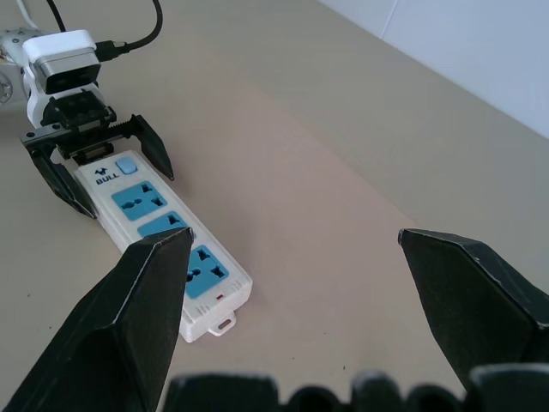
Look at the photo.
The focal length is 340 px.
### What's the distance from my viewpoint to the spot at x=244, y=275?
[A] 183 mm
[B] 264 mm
B

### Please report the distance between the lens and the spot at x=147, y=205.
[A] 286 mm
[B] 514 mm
A

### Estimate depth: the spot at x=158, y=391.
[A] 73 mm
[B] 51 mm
A

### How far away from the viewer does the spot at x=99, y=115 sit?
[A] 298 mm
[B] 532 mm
A

